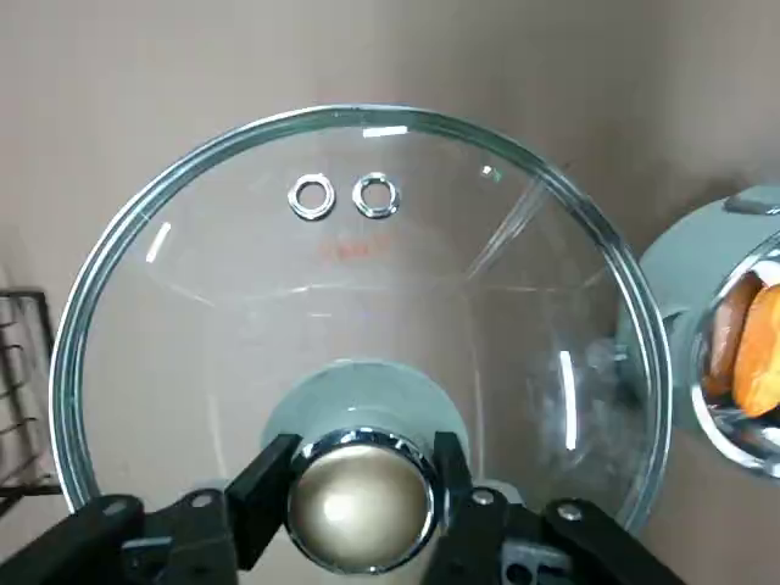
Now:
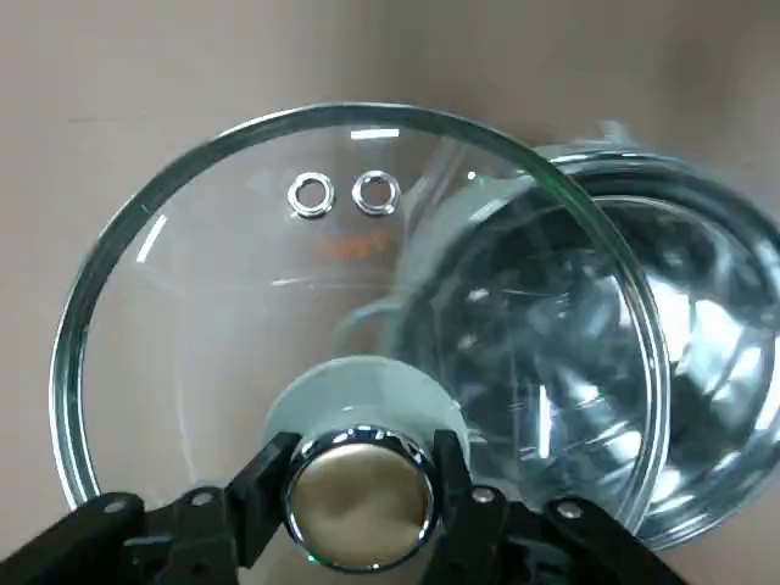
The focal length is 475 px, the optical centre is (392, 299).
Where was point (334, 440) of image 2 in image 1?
moved
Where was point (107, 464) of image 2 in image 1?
hidden
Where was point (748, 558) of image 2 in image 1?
out of view
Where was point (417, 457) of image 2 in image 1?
moved
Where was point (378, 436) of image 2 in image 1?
moved
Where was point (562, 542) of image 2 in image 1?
on the gripper
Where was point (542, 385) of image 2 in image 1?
out of view
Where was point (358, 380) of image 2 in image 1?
moved
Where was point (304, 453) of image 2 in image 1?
moved
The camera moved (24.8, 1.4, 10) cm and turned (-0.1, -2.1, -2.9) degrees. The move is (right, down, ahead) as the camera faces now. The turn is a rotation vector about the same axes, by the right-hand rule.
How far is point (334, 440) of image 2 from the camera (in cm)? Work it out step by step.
In image 1: it moved, so can't triangulate
Depth ≈ 13.3 cm
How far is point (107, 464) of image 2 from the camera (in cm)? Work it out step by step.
In image 1: hidden, so can't triangulate
Depth ≈ 33.0 cm
